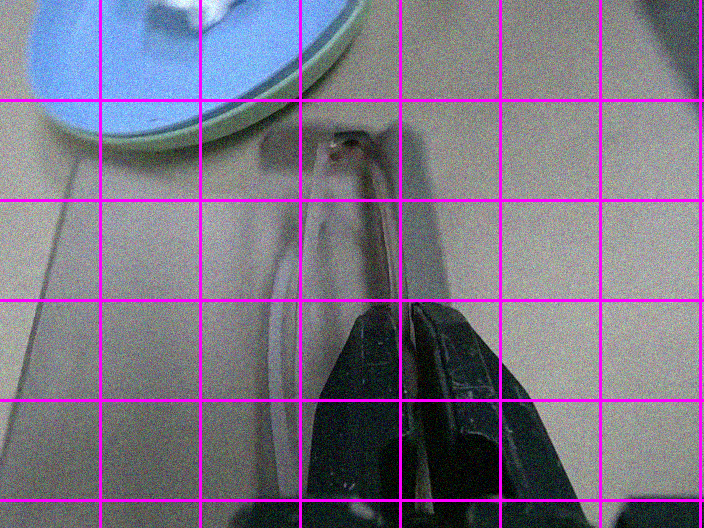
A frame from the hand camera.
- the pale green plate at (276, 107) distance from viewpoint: 18 centimeters.
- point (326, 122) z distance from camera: 18 centimeters.
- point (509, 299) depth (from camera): 14 centimeters.
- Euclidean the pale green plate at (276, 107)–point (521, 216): 11 centimeters.
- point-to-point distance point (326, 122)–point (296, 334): 10 centimeters.
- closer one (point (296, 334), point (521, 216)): Point (296, 334).
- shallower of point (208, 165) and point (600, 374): Point (600, 374).
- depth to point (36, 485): 13 centimeters.
